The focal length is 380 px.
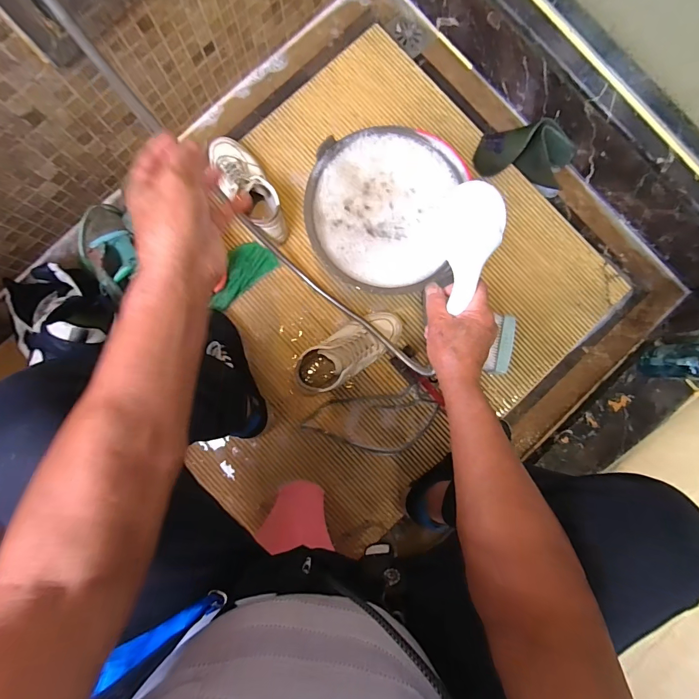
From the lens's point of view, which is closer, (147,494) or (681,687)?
(147,494)

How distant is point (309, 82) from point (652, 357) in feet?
3.03

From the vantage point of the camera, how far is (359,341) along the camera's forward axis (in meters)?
0.74

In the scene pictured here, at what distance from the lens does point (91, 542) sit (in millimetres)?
257

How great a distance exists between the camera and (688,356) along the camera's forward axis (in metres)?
0.71

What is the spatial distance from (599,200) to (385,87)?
0.53 meters

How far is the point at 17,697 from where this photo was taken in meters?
0.20

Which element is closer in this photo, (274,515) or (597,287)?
(274,515)

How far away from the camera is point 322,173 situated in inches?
25.49

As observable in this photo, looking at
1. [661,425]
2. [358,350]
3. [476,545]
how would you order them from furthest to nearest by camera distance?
[661,425] → [358,350] → [476,545]

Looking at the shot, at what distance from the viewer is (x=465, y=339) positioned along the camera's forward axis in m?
0.44

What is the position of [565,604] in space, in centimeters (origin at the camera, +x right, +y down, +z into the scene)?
(17.2, 20.4, 30.7)

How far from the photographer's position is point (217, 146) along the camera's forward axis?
2.580ft

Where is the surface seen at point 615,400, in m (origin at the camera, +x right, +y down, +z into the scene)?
(0.545, 0.105, 0.788)

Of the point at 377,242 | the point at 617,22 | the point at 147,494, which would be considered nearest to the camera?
the point at 147,494

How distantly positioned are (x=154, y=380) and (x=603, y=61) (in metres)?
0.93

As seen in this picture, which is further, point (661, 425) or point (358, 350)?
point (661, 425)

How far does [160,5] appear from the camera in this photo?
612 mm

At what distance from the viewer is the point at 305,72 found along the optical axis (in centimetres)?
86.5

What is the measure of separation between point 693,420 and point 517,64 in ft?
2.72

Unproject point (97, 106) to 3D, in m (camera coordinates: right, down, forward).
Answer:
(-0.434, -0.418, 0.662)

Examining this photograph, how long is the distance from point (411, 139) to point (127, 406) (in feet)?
2.01

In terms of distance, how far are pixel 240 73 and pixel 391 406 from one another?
0.79 metres
